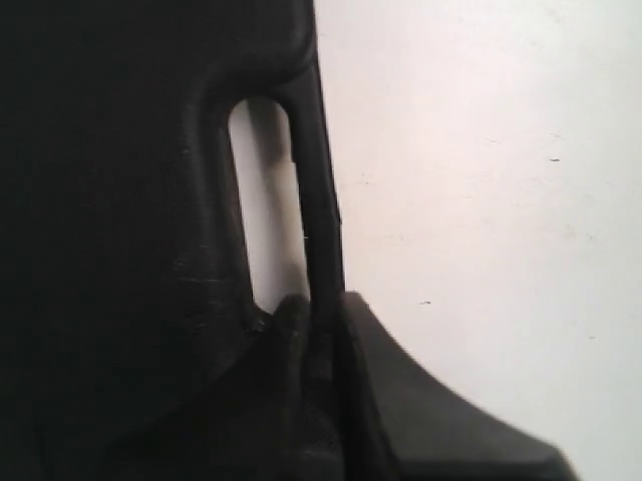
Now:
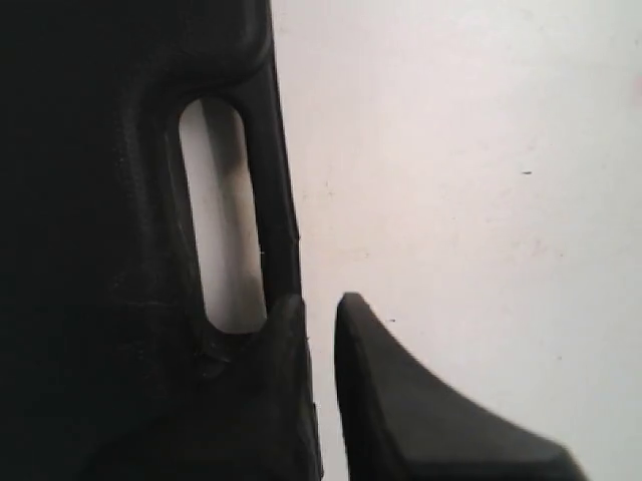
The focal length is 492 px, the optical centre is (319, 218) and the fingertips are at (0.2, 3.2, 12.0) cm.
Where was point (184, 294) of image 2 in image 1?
[236, 273]
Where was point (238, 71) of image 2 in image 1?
[286, 71]
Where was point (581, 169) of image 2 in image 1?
[606, 157]
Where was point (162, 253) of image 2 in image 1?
[219, 234]
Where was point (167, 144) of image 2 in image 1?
[221, 138]
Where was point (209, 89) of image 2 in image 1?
[260, 88]
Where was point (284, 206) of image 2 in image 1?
[328, 195]
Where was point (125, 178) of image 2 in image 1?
[187, 169]
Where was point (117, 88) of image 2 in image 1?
[181, 88]
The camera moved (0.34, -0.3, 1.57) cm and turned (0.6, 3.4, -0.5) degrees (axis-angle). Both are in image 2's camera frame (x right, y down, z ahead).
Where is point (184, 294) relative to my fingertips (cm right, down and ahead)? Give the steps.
In image 1: (236, 273)
Lens distortion: small
Without the rotation = (236, 273) rotated by (-0.6, -3.4, 0.5) degrees = (205, 278)
Parallax in x = 205 − 184 = 21 px
Pixels from centre = 205 − 319 = -114 px
Depth = (focal length × move right − pixels from centre × move ahead) ÷ parallax = (492 × 0.34 − (-114) × 1.57) ÷ 21 = (167.28 − (-178.98)) ÷ 21 = 346.26 ÷ 21 = 16.5 cm
Right of the camera = (x − centre x) × depth ÷ focal length = (184 − 319) × 16.5 ÷ 492 = -4.5 cm
Down from the camera = (y − centre y) × depth ÷ focal length = (294 − 218) × 16.5 ÷ 492 = 2.5 cm
Offset = (right, down, depth) − fingertips = (-4.5, 2.5, 16.5) − (0.2, 3.2, 12.0) = (-4.7, -0.7, 4.5) cm
Would closing now pinch that exact spot? no
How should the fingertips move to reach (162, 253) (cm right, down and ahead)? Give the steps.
In image 1: (219, 234)
Lens distortion: small
Without the rotation = (219, 234) rotated by (-0.6, -3.4, 0.5) degrees = (188, 238)
Parallax in x = 188 − 162 = 26 px
Pixels from centre = 188 − 319 = -131 px
Depth = (focal length × move right − pixels from centre × move ahead) ÷ parallax = (492 × 0.34 − (-131) × 1.57) ÷ 26 = (167.28 − (-205.67)) ÷ 26 = 372.95 ÷ 26 = 14.3 cm
Right of the camera = (x − centre x) × depth ÷ focal length = (162 − 319) × 14.3 ÷ 492 = -4.6 cm
Down from the camera = (y − centre y) × depth ÷ focal length = (253 − 218) × 14.3 ÷ 492 = 1.0 cm
Offset = (right, down, depth) − fingertips = (-4.6, 1.0, 14.3) − (0.2, 3.2, 12.0) = (-4.8, -2.2, 2.3) cm
Would closing now pinch that exact spot? no
